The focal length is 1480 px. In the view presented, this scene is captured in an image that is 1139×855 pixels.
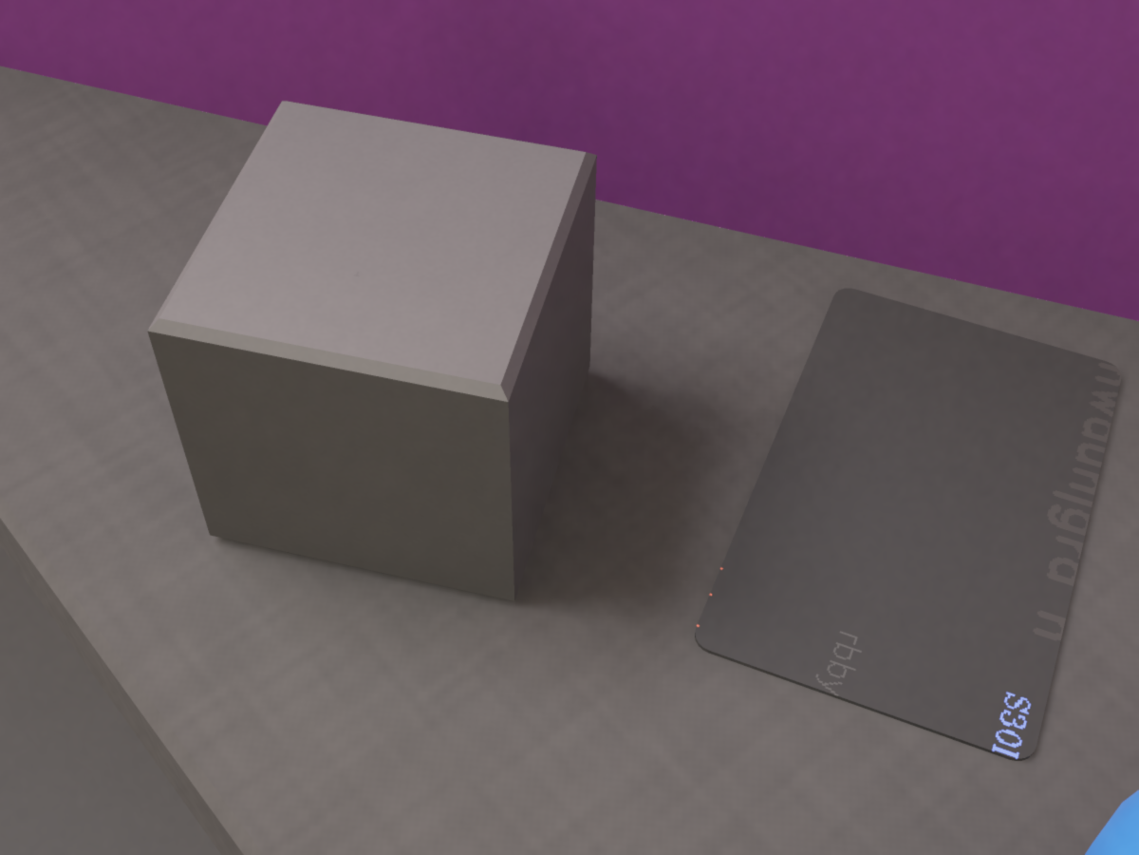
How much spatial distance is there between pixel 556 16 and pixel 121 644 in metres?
0.133

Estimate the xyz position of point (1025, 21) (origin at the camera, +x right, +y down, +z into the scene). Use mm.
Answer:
(74, -66, 241)

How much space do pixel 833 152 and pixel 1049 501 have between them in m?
0.074

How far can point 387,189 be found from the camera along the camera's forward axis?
223 mm

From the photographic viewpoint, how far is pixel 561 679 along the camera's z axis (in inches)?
9.03

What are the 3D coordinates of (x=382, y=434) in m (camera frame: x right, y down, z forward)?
(-0.027, 0.001, 0.211)

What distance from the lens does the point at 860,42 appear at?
0.253 metres

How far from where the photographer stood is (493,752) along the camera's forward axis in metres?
0.221

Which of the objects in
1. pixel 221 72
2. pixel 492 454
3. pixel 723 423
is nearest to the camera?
pixel 492 454

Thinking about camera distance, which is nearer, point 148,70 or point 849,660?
point 849,660

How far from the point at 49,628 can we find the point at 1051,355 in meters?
1.135

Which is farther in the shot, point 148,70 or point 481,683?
point 148,70

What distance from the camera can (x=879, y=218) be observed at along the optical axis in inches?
11.04

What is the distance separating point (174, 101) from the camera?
1.036 feet

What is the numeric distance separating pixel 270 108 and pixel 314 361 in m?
0.124

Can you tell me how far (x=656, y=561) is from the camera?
244 millimetres

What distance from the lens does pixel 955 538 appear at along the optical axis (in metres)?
0.246
